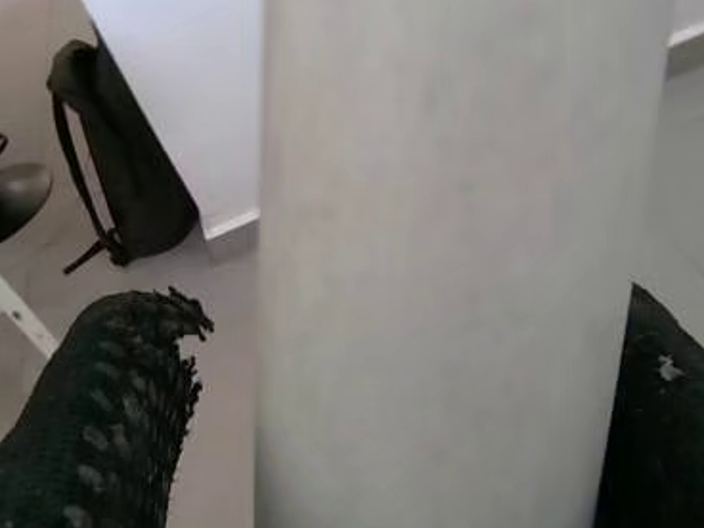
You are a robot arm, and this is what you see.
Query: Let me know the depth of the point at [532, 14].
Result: Approximately 0.056 metres.
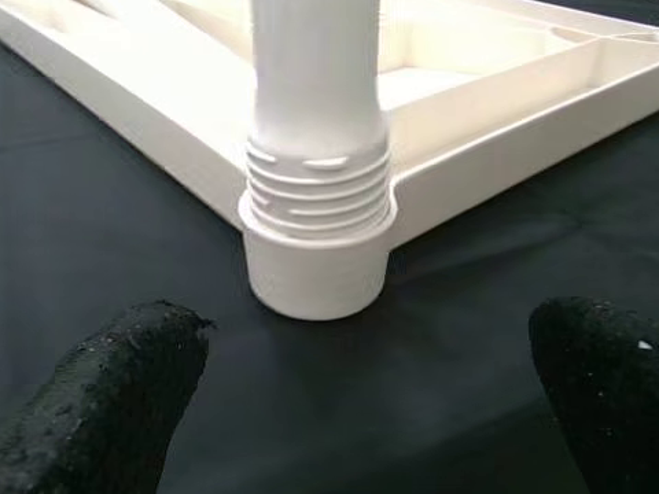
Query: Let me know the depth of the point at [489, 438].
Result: Approximately 0.179 metres.
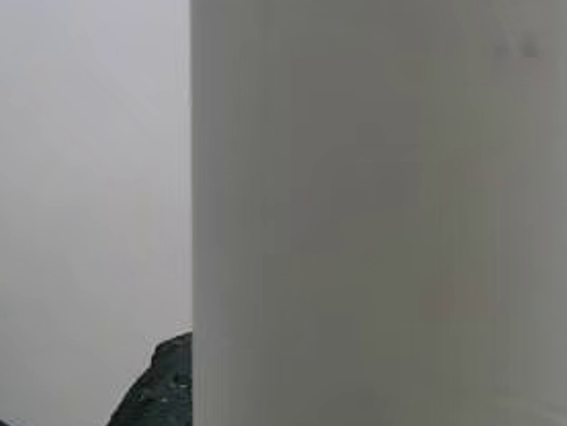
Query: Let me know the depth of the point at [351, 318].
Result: Approximately 0.060 metres.
